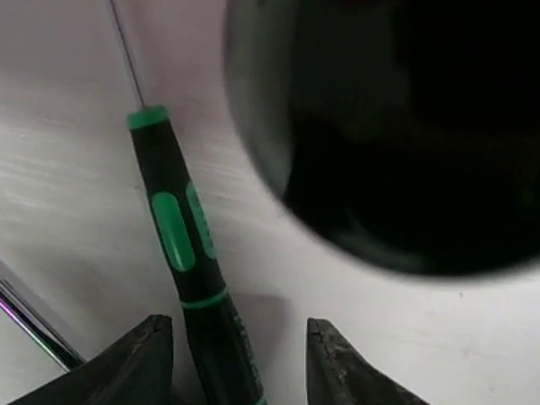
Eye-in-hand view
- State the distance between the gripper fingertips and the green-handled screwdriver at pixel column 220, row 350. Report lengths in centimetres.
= 1.2
